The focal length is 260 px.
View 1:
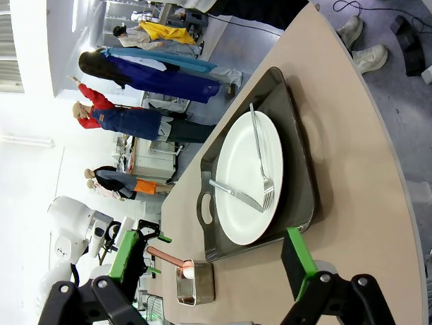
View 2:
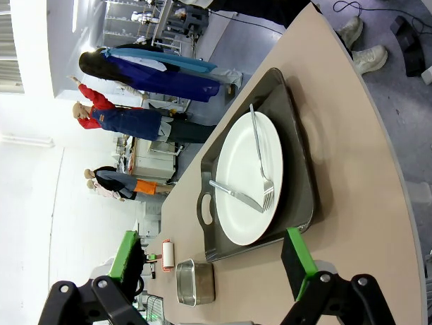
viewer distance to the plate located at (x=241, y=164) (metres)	0.53
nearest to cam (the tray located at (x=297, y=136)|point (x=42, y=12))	tray located at (x=297, y=136)
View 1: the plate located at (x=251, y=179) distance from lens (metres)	0.49
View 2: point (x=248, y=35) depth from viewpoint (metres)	2.43
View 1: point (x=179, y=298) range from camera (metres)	0.69
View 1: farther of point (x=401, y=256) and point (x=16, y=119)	point (x=16, y=119)
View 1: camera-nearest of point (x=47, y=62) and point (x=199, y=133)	point (x=199, y=133)
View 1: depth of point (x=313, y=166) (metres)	0.35
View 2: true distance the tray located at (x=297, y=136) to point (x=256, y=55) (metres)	2.11
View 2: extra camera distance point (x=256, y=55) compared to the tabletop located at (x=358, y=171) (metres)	1.95
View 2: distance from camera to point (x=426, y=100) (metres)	0.80
